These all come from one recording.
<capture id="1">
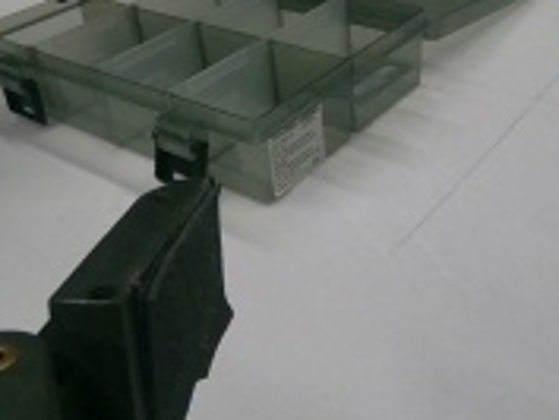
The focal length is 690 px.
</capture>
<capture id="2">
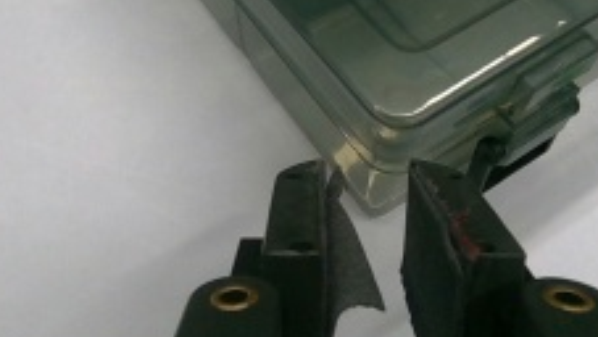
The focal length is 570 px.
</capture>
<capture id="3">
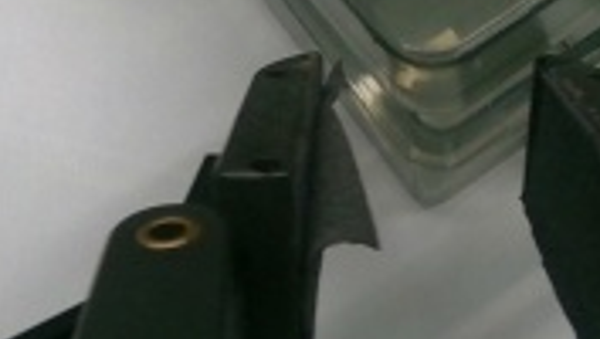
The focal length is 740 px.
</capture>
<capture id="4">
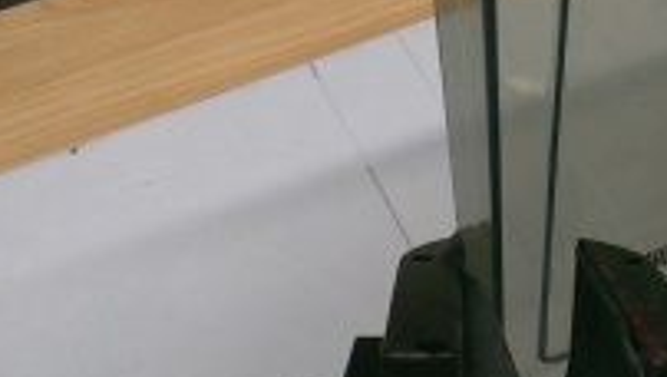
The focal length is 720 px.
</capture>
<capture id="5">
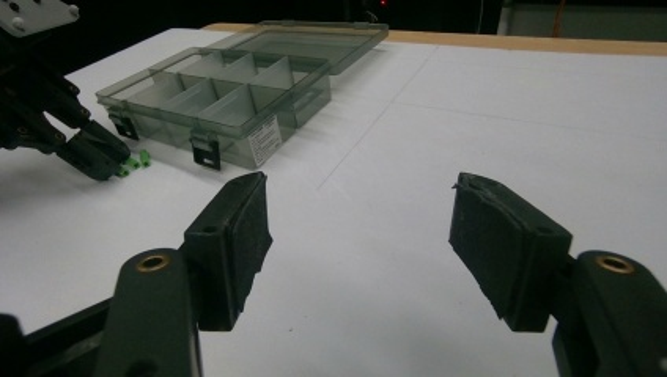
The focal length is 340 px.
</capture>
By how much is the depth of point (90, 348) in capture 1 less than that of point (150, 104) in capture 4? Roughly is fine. 207 millimetres
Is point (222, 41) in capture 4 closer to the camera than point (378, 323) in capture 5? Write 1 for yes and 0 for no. 0
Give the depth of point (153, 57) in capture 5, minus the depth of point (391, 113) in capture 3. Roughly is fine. 427 millimetres
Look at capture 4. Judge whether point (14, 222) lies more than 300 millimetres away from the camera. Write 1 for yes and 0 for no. 0
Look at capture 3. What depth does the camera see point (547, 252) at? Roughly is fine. 94 millimetres
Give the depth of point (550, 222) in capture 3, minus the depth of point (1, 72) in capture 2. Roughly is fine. -80 millimetres
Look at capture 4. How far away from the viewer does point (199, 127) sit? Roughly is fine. 242 millimetres
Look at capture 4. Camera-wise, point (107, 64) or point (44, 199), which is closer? point (44, 199)
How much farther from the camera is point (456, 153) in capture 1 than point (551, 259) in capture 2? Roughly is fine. 159 millimetres
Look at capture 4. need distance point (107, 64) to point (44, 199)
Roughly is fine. 78 millimetres
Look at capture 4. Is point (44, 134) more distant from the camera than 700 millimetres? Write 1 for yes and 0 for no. 0
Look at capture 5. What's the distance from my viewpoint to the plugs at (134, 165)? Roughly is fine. 295 millimetres
